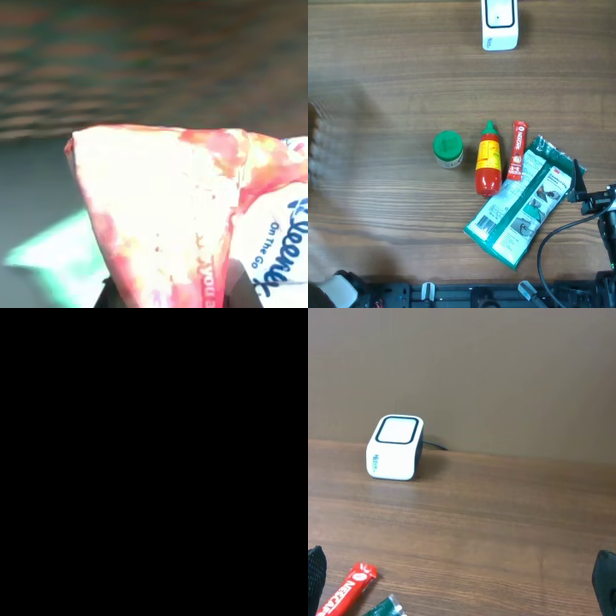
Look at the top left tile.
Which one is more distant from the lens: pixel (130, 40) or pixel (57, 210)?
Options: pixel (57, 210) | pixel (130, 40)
pixel (57, 210)
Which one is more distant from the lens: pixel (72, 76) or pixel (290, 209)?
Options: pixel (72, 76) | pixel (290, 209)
pixel (72, 76)
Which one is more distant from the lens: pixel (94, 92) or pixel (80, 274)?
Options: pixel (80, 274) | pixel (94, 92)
pixel (80, 274)
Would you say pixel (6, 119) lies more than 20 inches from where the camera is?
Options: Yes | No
No
